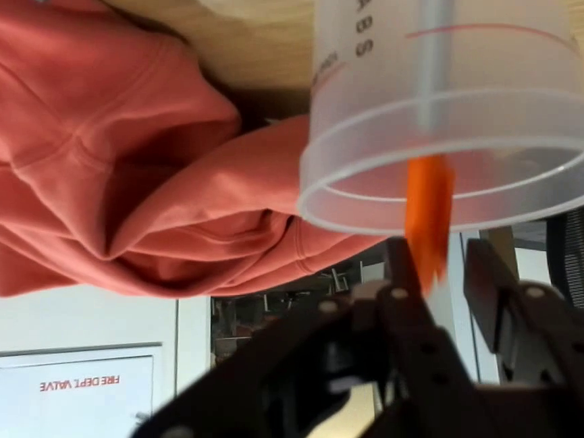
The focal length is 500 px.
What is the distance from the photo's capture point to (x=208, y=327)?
9.514ft

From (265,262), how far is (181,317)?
252.1 cm

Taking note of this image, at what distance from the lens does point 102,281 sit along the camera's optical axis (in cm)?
40.9

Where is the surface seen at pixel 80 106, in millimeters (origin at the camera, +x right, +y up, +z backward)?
(-95, 51, -237)

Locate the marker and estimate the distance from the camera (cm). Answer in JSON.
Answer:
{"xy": [429, 210], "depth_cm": 16.1}

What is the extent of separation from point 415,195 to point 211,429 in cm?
10.5

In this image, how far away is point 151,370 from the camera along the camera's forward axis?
2.631 meters

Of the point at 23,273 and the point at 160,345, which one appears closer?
the point at 23,273

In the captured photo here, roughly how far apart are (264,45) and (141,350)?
8.516 feet

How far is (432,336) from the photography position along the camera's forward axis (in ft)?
0.325

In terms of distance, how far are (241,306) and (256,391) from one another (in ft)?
19.460

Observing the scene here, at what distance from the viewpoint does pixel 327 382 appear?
12.0 cm

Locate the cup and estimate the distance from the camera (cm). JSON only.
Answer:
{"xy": [503, 68], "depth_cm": 12.5}

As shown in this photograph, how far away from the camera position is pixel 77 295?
2.488 m

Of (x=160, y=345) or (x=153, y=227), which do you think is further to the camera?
(x=160, y=345)

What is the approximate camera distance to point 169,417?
0.089 metres

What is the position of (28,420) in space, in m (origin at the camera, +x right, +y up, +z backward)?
(-1.121, -0.869, -2.272)

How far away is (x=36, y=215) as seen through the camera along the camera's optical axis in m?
0.330

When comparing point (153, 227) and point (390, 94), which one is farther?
point (153, 227)
